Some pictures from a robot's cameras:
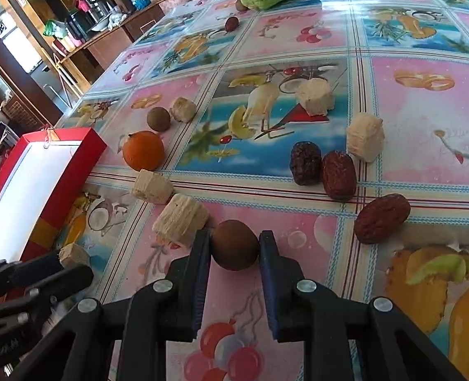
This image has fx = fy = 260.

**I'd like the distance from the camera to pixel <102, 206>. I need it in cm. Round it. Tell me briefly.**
About 20 cm.

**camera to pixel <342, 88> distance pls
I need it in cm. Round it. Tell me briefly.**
Its depth is about 17 cm.

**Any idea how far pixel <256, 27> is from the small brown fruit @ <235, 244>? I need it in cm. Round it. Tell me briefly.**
Around 30 cm.

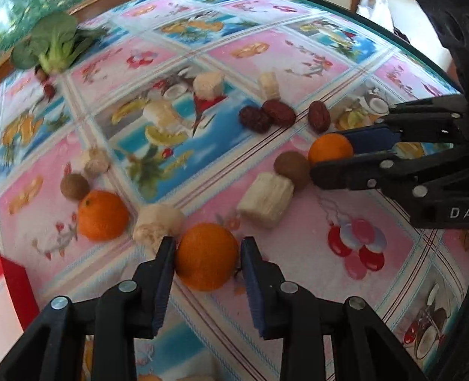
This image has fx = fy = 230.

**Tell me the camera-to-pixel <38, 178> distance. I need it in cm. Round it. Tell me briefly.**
The camera is 16 cm from pixel <38, 178>.

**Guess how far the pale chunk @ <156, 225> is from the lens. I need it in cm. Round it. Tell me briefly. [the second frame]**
About 12 cm.

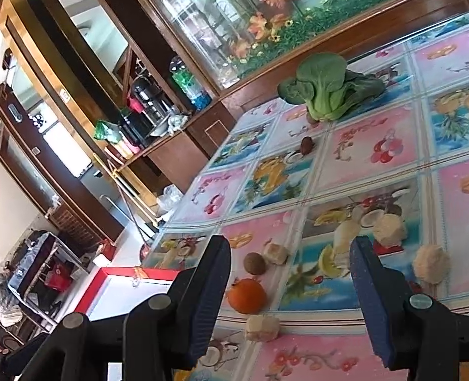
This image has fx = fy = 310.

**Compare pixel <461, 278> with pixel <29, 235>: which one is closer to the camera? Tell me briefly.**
Pixel <461, 278> is the nearer one.

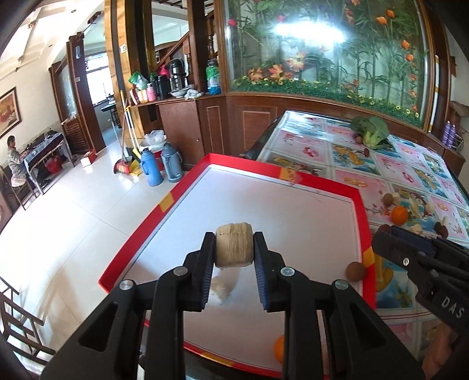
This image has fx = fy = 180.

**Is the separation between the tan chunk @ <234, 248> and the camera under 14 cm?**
yes

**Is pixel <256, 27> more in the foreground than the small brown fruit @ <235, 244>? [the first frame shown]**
no

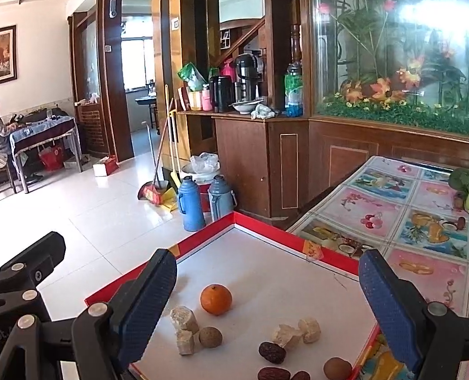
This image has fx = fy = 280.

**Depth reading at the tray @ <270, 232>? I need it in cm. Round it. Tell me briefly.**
Looks like 40 cm.

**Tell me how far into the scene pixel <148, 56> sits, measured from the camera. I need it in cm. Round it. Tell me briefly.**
Close to 490 cm.

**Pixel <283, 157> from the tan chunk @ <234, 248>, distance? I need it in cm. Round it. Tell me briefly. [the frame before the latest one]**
Looks like 30 cm.

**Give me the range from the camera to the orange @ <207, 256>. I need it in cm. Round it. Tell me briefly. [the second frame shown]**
Somewhere near 10 cm.

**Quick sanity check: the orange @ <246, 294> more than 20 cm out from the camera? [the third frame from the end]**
yes

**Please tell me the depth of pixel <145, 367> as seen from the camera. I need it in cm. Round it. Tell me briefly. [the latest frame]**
It's 22 cm away.

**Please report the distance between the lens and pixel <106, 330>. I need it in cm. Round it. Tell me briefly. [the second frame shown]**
Close to 5 cm.

